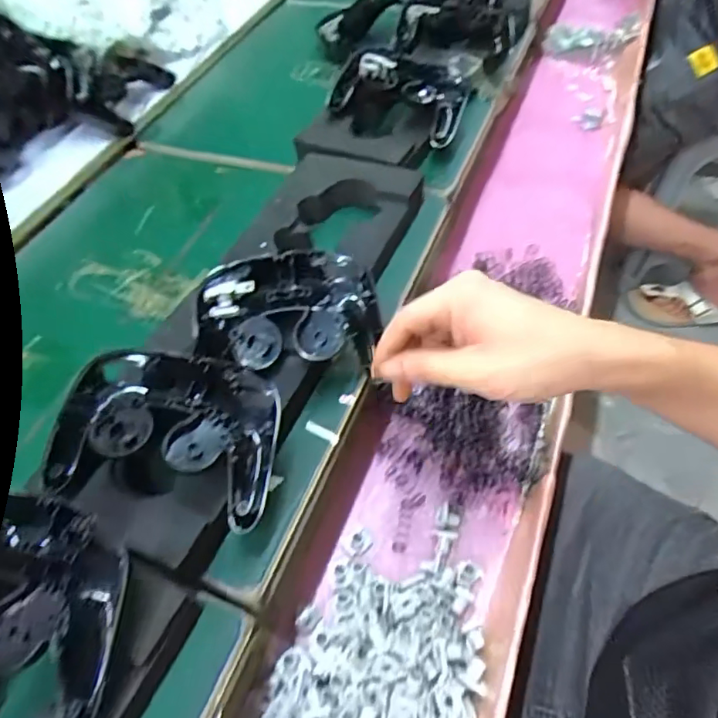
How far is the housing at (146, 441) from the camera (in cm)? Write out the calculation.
Edges: (60, 411), (275, 456)
Physical size: about 13.8 cm
Apparent size = sqrt((275 - 60)^2 + (456 - 411)^2) = 220 px
Focal length: about 540 px
Depth = focal length * physical size / apparent size = 540 * 13.8 / 220 = 33.9 cm
